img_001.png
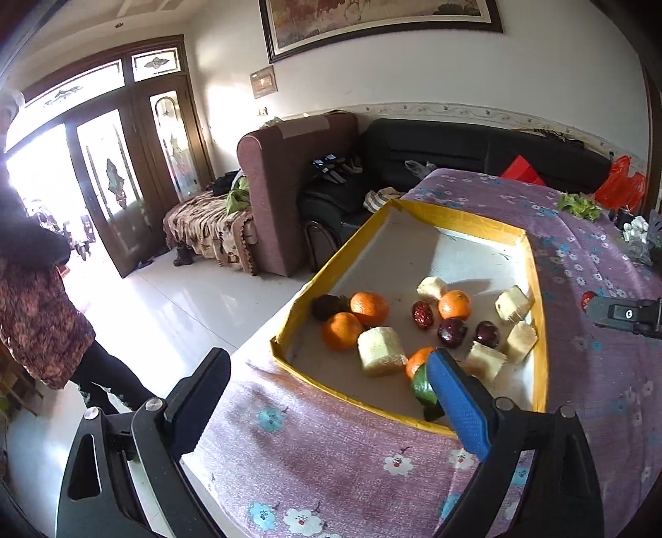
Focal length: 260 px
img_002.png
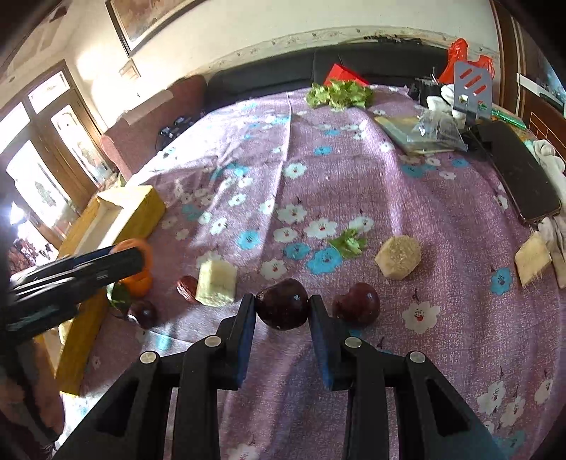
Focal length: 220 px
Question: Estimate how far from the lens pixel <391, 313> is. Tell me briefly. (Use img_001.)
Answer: It's about 25.3 cm away.

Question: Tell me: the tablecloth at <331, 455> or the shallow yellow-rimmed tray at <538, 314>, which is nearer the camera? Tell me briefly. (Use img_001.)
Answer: The nearer one is the tablecloth.

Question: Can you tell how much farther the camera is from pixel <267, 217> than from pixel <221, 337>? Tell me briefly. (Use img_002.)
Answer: Pixel <267, 217> is farther by 12.0 cm.

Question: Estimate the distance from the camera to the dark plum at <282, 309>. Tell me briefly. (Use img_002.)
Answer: Roughly 10.5 cm from the viewpoint.

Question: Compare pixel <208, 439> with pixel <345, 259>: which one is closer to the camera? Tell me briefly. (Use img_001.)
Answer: Closer: pixel <208, 439>

